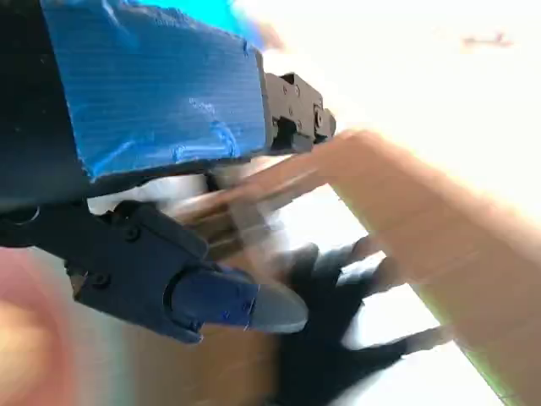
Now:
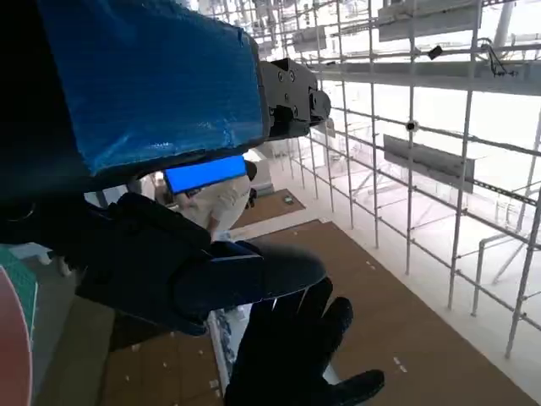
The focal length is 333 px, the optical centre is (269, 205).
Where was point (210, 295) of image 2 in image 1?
on the gripper
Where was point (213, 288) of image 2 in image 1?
moved
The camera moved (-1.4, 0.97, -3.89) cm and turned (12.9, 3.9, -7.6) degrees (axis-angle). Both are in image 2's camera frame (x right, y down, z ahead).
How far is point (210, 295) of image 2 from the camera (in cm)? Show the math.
In image 1: it moves with the camera, so can't triangulate
Estimated depth: about 7.5 cm
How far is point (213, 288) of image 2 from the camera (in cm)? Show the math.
In image 1: it moved, so can't triangulate
Estimated depth: about 7.4 cm
